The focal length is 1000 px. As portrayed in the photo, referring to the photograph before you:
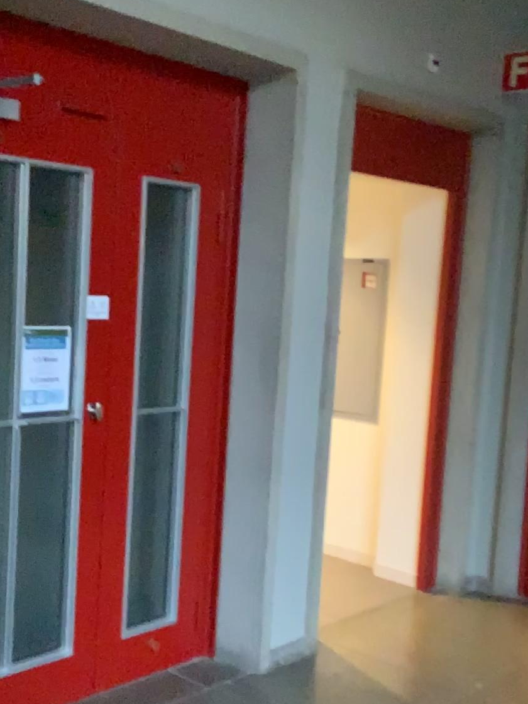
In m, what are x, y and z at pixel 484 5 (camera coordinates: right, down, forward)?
(1.05, -1.66, 4.90)

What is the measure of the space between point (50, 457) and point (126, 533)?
54 centimetres

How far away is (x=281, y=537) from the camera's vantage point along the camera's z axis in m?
4.14

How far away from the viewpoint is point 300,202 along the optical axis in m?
3.96

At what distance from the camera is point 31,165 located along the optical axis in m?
3.24

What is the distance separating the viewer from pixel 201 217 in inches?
154

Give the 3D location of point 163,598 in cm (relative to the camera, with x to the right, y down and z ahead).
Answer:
(-40, 99, 398)

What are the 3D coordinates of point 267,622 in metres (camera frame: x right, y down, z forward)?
(0.01, 1.13, 4.14)

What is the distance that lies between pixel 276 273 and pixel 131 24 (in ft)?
3.90

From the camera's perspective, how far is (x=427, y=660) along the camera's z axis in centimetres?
438

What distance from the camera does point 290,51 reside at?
151 inches

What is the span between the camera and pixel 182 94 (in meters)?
3.78

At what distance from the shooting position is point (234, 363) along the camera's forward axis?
4.02 metres

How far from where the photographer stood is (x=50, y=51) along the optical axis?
3274mm
